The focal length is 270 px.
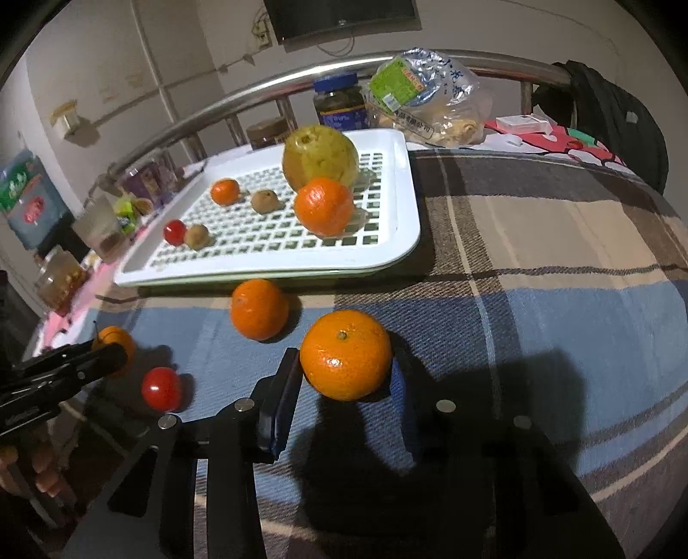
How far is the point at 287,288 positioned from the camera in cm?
19.1

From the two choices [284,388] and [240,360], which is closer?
[284,388]

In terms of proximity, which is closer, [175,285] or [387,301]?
[387,301]

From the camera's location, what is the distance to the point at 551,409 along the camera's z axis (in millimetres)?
94

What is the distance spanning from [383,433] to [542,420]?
0.084m

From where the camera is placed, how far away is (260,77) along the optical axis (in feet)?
3.929

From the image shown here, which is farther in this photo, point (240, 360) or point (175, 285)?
point (175, 285)

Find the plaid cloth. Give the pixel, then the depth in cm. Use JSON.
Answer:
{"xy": [538, 267], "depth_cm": 15.1}

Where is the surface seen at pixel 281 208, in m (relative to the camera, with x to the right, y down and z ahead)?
(-0.061, -0.080, 0.256)

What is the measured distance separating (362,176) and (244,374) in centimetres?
22.1

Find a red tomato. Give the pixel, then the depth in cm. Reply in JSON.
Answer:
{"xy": [161, 389], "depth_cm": 12.9}

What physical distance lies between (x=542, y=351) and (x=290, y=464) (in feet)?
0.493

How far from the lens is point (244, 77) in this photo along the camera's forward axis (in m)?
1.194

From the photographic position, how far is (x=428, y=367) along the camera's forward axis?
0.131 meters

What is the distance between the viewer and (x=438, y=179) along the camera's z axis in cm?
25.0

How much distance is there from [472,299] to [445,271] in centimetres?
2.9

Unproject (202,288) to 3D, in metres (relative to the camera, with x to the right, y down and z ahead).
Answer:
(-0.126, 0.001, 0.216)

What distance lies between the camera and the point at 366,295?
0.565 feet

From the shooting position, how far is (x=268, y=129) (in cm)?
35.7
